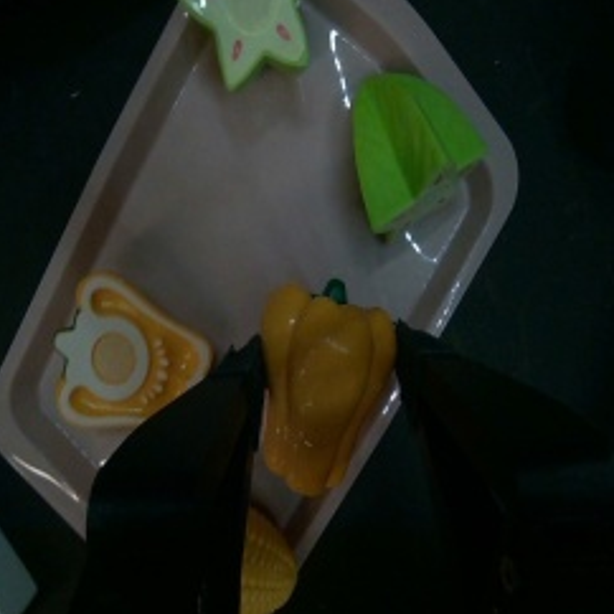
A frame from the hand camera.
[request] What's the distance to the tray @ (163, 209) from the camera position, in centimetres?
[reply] 17.1 centimetres
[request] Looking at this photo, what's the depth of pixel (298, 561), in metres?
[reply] 0.181 metres
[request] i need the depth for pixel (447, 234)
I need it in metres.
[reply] 0.173 metres
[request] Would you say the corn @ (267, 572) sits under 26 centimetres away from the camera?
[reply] Yes
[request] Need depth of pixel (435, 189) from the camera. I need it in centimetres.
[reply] 14.0 centimetres
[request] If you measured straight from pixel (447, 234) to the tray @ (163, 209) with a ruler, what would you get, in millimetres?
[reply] 123 millimetres
